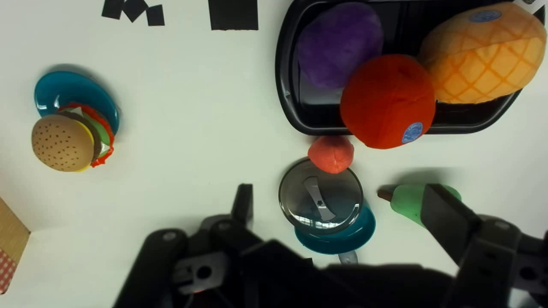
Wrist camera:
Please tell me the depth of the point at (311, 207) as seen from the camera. 414mm
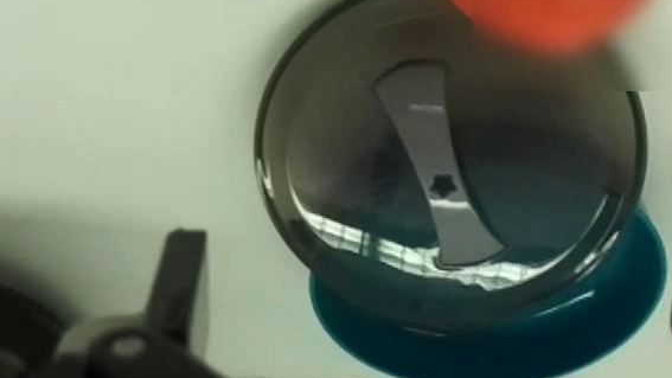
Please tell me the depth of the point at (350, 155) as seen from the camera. 248mm
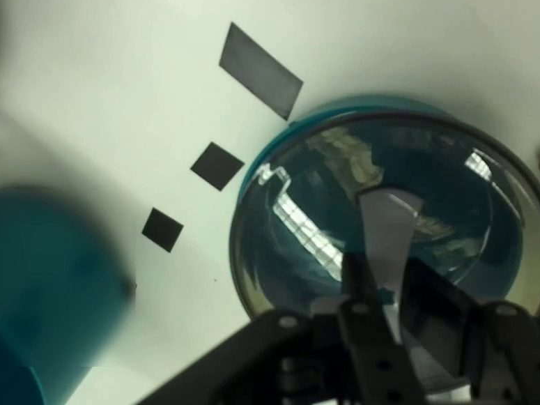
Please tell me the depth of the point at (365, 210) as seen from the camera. 166mm
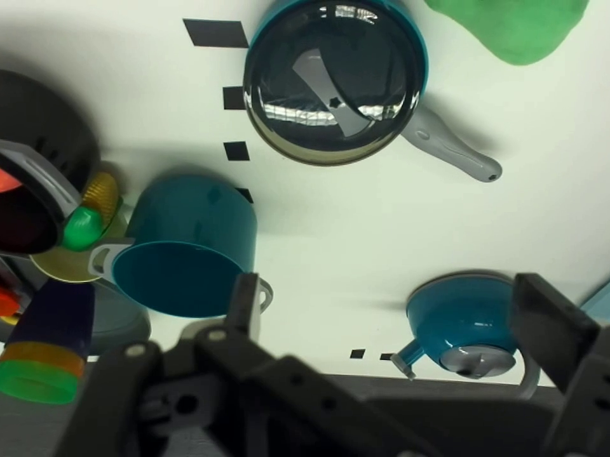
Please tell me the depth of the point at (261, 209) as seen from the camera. 430mm
